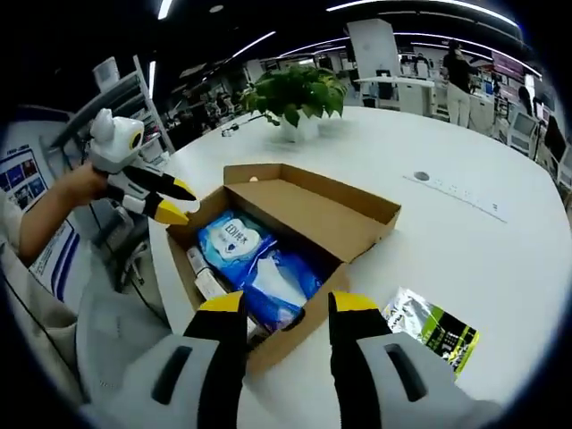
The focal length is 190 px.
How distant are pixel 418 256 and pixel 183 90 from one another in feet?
21.775

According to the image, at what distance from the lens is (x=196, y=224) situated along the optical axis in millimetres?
347

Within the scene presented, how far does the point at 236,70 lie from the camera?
4.673 metres

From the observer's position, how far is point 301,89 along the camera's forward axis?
19.99 inches

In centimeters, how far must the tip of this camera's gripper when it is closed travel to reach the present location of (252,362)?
9.4

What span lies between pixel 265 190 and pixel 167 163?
120.0 cm

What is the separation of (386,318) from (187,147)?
5.217 feet

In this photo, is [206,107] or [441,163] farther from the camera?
[206,107]

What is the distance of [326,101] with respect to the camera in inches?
20.85

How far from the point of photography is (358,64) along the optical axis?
375.7cm

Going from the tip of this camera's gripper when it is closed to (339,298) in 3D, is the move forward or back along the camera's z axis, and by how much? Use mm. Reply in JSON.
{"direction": "back", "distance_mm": 34}

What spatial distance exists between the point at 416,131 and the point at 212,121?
19.308ft

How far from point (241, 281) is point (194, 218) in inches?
7.06

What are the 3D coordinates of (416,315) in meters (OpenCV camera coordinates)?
(0.166, 0.134, 0.172)

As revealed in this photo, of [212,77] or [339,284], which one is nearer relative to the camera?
[339,284]

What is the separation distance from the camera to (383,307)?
19.9 centimetres

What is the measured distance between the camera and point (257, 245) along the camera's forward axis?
284 mm

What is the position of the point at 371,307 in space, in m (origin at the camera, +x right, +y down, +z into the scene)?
(0.045, 0.051, 0.083)

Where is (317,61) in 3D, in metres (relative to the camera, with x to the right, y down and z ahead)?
(0.973, -4.758, 4.526)

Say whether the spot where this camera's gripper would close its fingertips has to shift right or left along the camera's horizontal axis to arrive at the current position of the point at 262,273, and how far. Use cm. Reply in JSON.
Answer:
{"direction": "left", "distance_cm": 4.3}

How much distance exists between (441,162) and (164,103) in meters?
6.568

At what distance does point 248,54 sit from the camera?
4.414 meters

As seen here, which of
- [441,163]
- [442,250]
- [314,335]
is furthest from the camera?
[441,163]

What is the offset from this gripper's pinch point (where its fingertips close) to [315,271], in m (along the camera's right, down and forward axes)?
(0.022, 0.016, 0.088)

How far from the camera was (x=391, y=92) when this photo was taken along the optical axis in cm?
313.9

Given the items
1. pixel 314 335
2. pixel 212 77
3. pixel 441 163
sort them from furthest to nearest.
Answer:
pixel 212 77, pixel 441 163, pixel 314 335

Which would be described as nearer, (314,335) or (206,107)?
(314,335)
